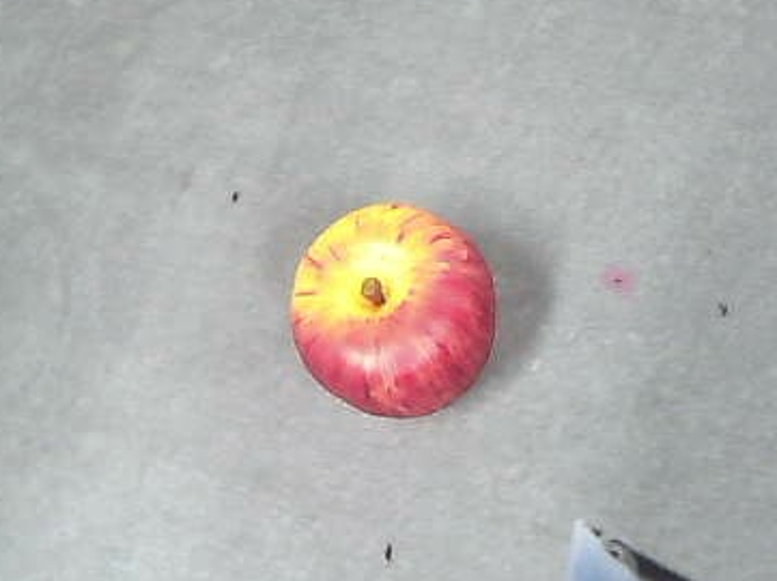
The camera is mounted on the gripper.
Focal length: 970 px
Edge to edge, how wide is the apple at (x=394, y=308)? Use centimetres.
6.8 cm wide.
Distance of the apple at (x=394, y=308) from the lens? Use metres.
Estimated at 0.320 m.
